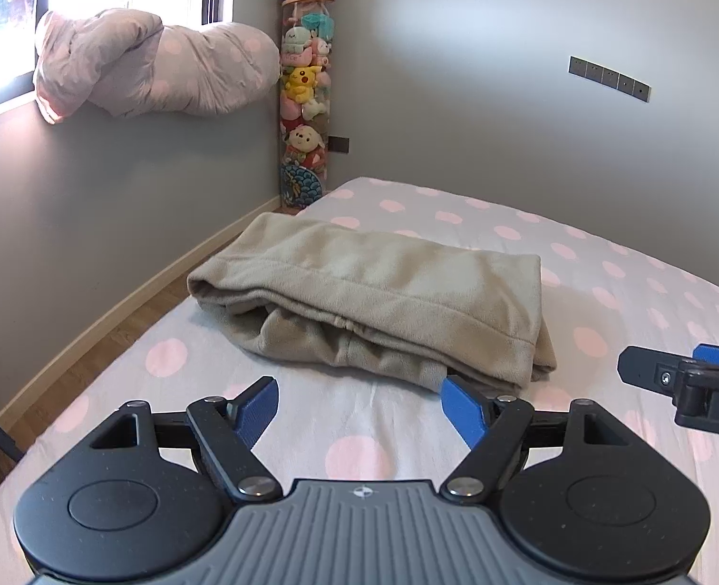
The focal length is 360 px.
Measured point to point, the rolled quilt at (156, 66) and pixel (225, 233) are 0.923 metres apart.
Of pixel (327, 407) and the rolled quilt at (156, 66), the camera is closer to pixel (327, 407).
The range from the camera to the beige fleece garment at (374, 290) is 0.453 metres.
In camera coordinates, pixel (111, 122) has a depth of 0.870 metres.
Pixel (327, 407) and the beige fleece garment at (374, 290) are 0.158 metres apart.
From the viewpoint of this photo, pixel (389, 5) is 1.330 metres away.
